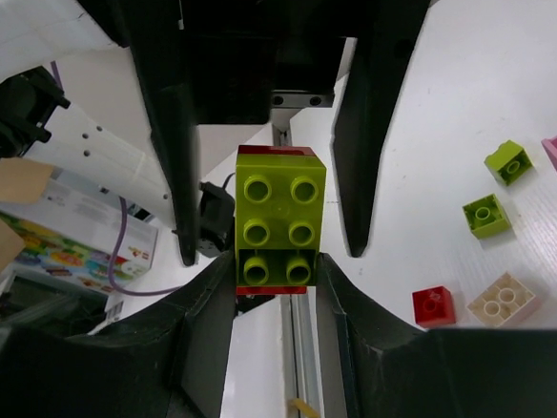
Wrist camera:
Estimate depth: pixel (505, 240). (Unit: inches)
About 13.6 inches.
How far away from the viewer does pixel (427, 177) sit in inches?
About 17.5 inches.
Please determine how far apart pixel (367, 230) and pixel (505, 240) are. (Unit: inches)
About 10.5 inches.
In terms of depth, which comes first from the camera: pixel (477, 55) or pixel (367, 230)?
Pixel (367, 230).
